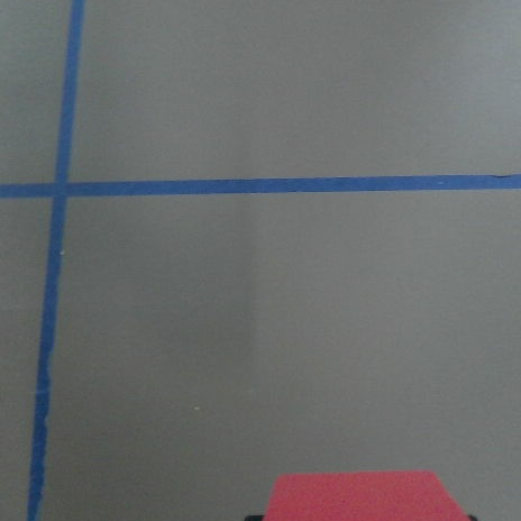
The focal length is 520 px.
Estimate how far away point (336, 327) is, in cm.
34.2
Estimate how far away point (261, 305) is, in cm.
34.7
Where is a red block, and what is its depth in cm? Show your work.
Pixel: (407, 497)
Edges: (271, 499), (453, 499)
Apparent span = 453 - 271 = 182 px
Physical span ≈ 5.3 cm
Distance = focal length × physical span / apparent span = 520 × 5.3 / 182 = 15.1 cm
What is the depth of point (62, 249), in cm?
35.7
